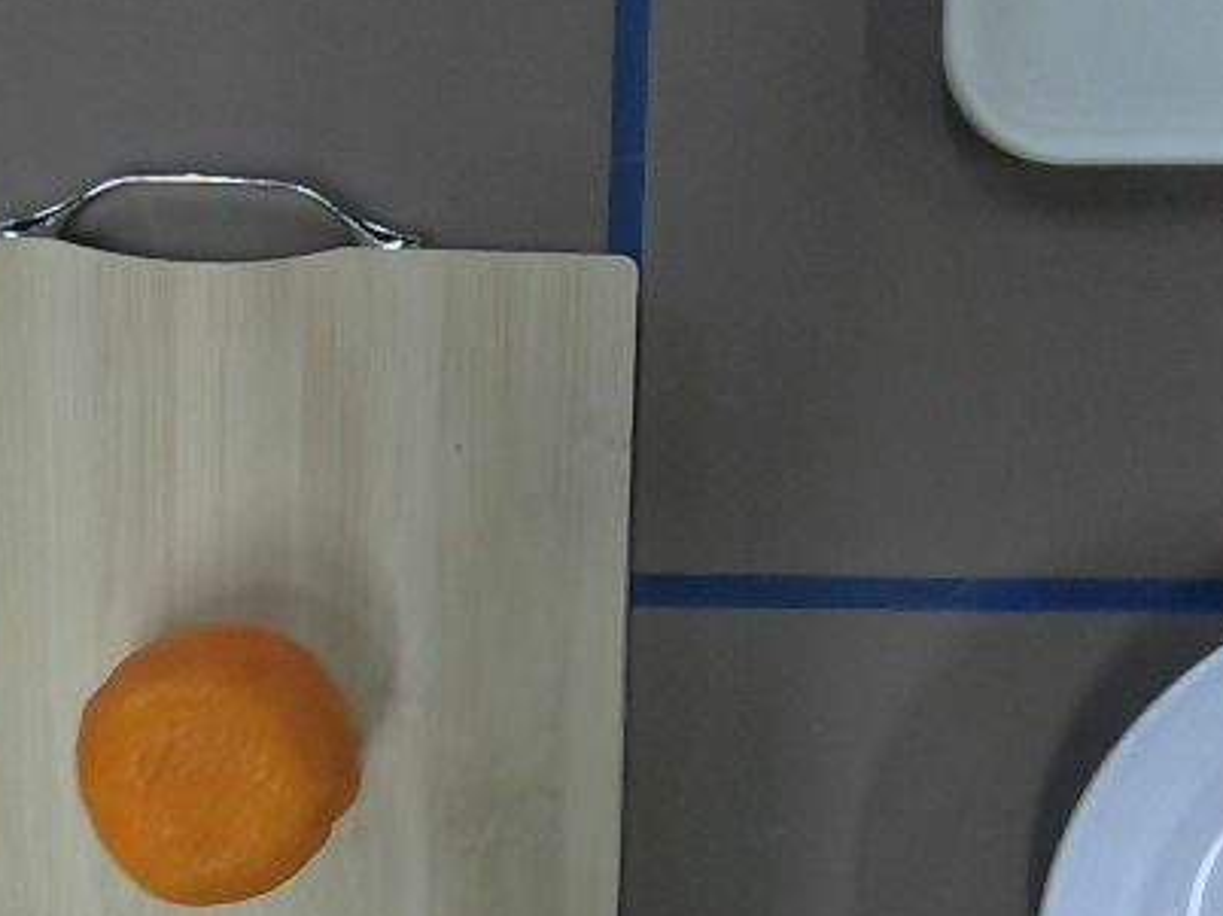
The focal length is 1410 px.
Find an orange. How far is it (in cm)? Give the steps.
Location: (217, 762)
Edge pixels: (111, 854), (323, 666)
Span in pixels = √((323 - 111)² + (854 - 666)²) = 283 px
Actual span ≈ 7.2 cm
Distance = focal length × actual span / span in pixels = 1410 × 7.2 / 283 = 35.9 cm
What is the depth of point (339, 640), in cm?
39.8
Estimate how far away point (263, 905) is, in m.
0.412
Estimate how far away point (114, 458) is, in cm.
38.9
